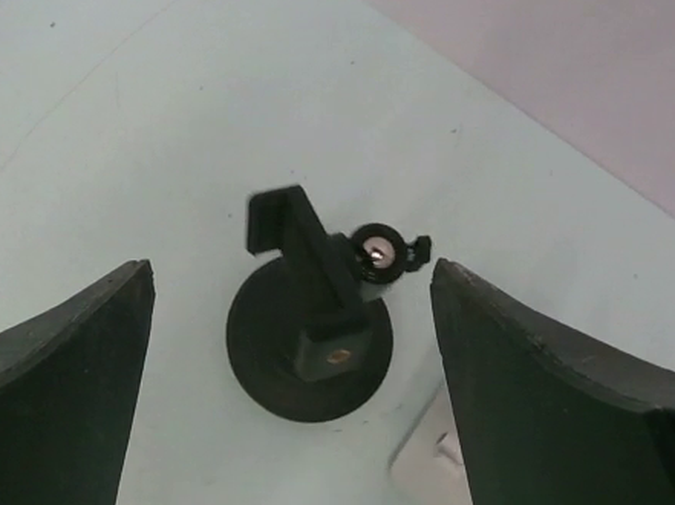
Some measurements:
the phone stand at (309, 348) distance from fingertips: 2.8 inches
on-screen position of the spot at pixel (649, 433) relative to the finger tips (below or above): below
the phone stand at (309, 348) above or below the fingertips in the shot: below
